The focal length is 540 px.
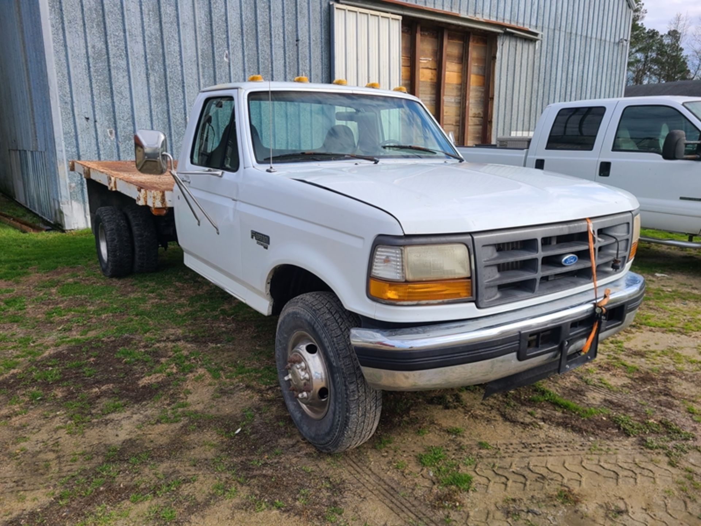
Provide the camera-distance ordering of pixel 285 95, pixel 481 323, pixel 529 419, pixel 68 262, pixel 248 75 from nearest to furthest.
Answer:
pixel 481 323 → pixel 529 419 → pixel 285 95 → pixel 68 262 → pixel 248 75

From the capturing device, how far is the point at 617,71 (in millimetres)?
15414

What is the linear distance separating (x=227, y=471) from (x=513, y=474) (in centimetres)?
143

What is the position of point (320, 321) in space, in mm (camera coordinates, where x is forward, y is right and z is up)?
(2676, -150, -291)

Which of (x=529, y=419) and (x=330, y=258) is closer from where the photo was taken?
(x=330, y=258)

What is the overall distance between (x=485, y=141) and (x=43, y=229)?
9.72 m

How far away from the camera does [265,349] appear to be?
4266 mm

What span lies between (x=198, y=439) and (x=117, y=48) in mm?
7311

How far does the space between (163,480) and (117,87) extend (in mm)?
7386

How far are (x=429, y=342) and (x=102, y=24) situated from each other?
8070 mm

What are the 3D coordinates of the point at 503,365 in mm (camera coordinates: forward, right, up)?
(2484, 702, -467)

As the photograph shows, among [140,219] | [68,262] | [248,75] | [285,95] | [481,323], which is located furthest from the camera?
[248,75]

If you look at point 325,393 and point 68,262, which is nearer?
point 325,393

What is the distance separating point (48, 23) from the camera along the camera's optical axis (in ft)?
25.3

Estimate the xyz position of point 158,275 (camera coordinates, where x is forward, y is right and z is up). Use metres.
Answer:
(6.39, -2.26, -0.15)

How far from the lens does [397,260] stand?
2.35 m

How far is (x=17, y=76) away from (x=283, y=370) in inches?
385

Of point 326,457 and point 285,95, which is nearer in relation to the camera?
point 326,457

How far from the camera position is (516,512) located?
2412 millimetres

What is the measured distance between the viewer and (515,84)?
43.7 feet

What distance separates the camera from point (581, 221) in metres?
2.78

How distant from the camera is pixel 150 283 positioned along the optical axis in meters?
6.08

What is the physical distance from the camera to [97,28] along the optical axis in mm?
8086
